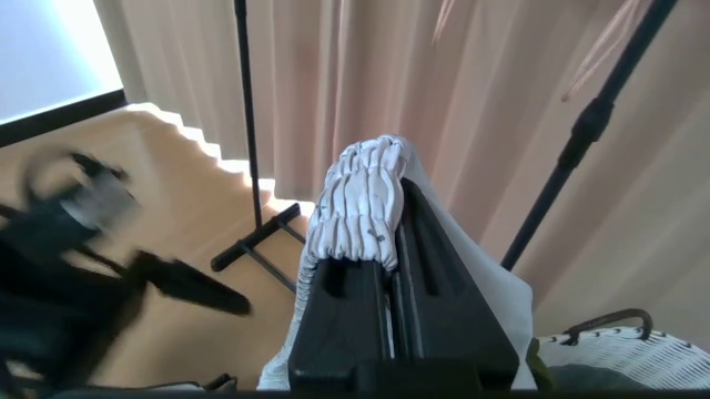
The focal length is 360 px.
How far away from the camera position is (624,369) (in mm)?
675

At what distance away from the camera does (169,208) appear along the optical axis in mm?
1304

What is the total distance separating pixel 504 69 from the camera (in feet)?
2.221

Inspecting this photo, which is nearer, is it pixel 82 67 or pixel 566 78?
pixel 566 78

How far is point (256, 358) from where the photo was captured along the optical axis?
0.952m

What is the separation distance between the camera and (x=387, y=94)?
0.860 meters

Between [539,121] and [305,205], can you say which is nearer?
[539,121]

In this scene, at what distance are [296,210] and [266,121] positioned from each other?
338 millimetres

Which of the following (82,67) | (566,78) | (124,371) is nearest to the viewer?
(566,78)

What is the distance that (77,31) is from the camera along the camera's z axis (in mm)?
1511

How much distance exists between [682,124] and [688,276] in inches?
13.19

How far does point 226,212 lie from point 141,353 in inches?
20.22

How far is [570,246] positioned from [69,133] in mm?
1939

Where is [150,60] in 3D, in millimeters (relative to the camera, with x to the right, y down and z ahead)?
(-691, -484, 1232)

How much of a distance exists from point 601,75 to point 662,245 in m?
0.370

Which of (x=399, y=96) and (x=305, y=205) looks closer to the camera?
(x=399, y=96)

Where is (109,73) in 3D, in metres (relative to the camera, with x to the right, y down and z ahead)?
(-1.141, -0.602, 1.689)

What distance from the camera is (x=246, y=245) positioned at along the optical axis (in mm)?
1198

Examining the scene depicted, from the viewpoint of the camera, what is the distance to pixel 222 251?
46.39 inches

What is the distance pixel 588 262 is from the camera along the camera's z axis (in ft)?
2.656

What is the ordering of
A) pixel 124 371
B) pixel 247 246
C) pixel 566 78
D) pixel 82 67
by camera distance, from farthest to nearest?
pixel 82 67 → pixel 247 246 → pixel 124 371 → pixel 566 78

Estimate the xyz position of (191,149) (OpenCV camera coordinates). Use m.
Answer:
(-0.683, -0.222, 1.537)

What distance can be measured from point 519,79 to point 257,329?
88.5 centimetres
